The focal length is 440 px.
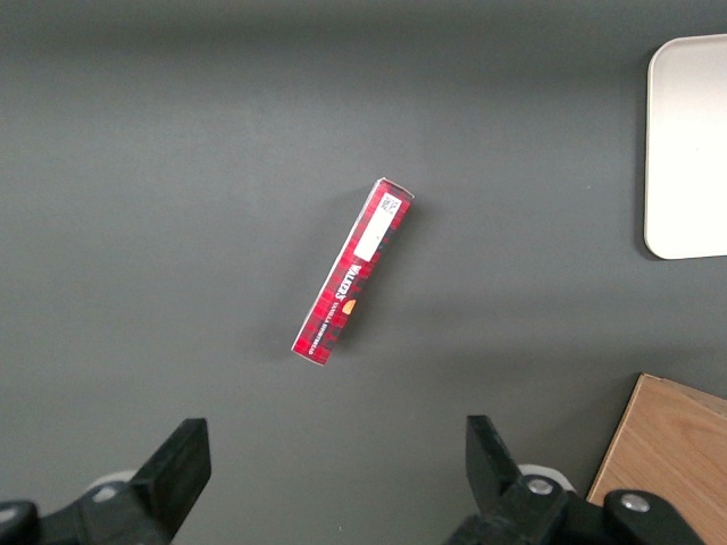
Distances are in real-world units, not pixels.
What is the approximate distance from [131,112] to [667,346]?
74.1 centimetres

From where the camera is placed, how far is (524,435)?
597 millimetres

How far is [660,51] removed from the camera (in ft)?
1.700

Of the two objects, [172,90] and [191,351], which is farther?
[191,351]

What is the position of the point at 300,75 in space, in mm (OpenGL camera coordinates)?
(-78, 241, -520)

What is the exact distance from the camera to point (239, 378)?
0.575 meters

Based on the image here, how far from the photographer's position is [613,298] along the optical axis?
567mm

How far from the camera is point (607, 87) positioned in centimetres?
52.8

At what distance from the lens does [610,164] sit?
0.542 metres

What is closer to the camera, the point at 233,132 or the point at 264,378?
the point at 233,132

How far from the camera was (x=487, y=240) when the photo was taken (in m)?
0.552

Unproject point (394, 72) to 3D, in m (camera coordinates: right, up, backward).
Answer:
(0.033, 0.245, -0.521)

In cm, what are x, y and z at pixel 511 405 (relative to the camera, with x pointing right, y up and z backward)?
(19.4, -17.1, -58.8)

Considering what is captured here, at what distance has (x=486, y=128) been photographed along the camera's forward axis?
1.744 feet

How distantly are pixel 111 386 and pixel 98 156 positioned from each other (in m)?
0.294

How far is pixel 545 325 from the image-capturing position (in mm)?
570

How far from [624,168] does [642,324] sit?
20.3 centimetres

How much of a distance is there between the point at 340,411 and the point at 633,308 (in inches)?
16.00

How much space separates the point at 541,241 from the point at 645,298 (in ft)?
0.529

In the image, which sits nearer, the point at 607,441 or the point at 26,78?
the point at 26,78

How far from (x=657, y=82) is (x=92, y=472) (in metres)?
0.892
